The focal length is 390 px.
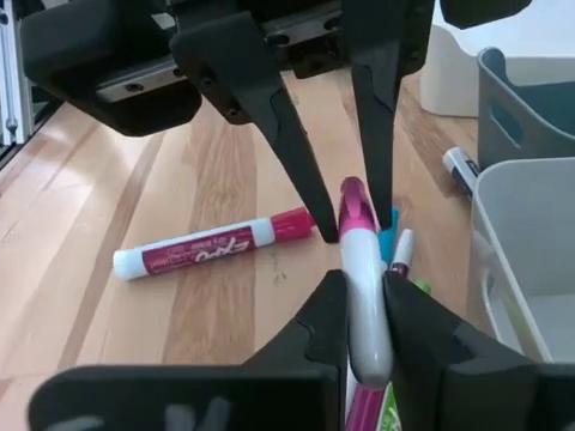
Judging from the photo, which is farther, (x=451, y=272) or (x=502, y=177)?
(x=451, y=272)

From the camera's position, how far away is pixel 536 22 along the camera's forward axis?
1.227 ft

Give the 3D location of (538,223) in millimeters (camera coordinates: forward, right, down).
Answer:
(155, 107, 3)

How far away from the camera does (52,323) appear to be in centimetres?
22.4

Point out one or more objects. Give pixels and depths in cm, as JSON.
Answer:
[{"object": "white barrel", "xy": [362, 314], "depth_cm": 8.9}]

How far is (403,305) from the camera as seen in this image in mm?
80

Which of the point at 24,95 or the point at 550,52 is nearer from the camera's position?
the point at 550,52

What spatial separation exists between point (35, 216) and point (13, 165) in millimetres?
101

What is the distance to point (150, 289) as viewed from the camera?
0.767ft

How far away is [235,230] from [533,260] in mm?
160

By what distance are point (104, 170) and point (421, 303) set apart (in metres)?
0.330

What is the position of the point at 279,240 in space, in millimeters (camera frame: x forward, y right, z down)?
(242, -4, 15)

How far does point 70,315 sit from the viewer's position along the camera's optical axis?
8.93 inches

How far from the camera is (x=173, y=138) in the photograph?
37.9 cm

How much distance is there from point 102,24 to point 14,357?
0.572 ft

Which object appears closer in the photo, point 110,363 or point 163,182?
point 110,363

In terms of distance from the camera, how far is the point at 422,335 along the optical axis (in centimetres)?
6.7

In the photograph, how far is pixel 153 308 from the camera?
22.2cm
